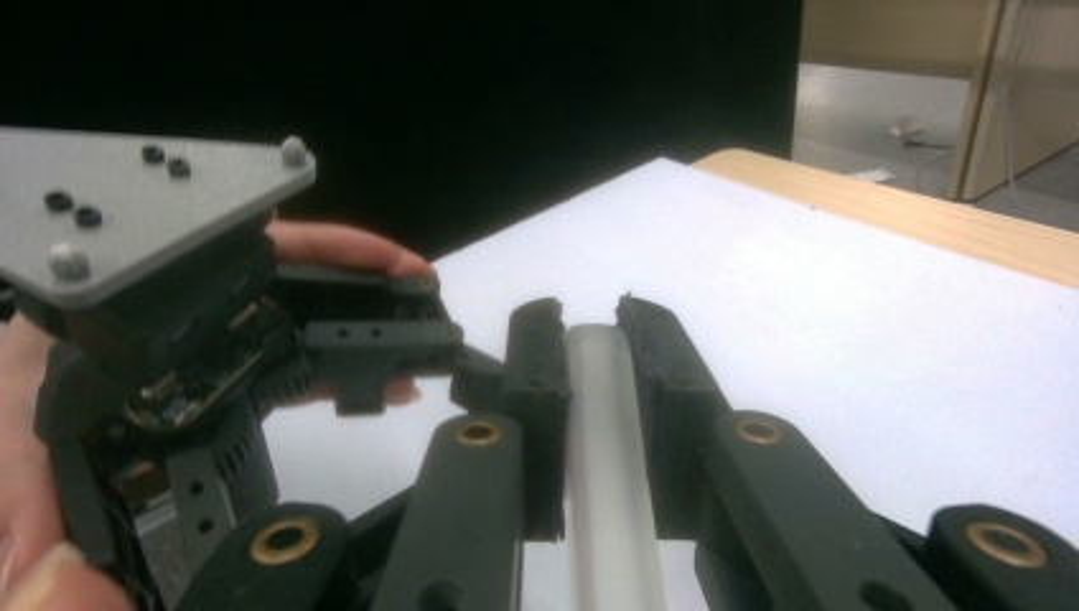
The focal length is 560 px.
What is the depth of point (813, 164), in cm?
187.2
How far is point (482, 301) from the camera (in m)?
0.449
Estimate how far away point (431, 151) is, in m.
0.911
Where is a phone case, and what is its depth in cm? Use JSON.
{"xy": [606, 469], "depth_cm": 7.7}
